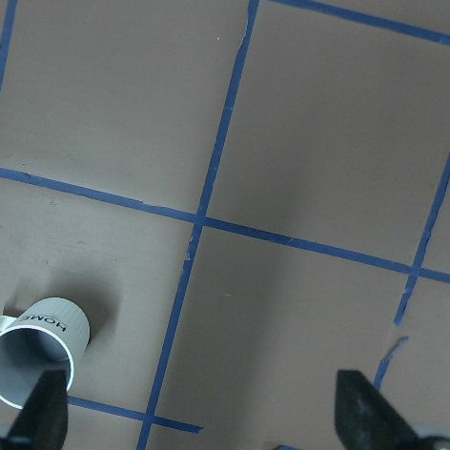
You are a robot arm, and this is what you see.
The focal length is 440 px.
Prompt: Tell me how far the end effector's fingertips are from the cup.
Response: 36.0 cm, roughly.

